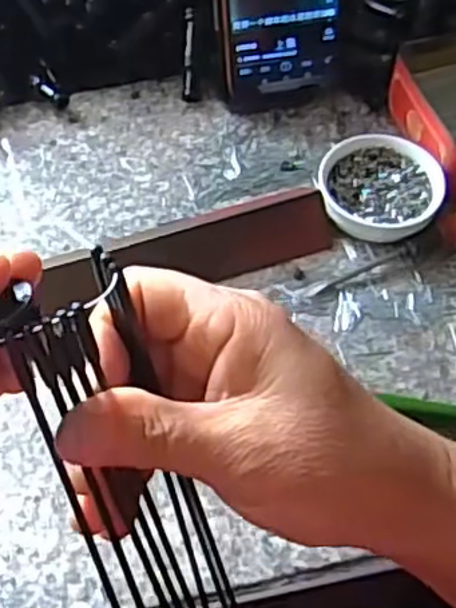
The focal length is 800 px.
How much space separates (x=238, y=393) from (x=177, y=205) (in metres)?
0.283

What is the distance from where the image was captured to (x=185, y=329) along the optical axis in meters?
0.248

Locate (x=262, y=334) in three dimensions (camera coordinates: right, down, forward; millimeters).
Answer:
(10, 9, 244)

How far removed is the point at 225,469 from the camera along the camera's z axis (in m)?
0.235

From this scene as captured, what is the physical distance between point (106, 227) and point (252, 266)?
96 mm

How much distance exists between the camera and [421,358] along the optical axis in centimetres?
45.4

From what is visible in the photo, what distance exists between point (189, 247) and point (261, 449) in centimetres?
26.3

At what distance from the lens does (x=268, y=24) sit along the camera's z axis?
513mm

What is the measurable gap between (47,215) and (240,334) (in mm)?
297

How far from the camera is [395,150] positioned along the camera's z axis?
50.7 cm

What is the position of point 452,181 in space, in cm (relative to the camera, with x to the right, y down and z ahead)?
(13.3, -7.5, 48.9)

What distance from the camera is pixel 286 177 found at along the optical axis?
0.521 m

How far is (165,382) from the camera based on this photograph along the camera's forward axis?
0.877ft

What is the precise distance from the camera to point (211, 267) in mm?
479

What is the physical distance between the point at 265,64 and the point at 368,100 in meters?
0.082

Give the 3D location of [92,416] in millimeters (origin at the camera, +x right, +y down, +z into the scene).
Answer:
(-38, 31, 225)

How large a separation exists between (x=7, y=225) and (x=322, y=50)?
240 mm

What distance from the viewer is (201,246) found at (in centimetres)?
48.6
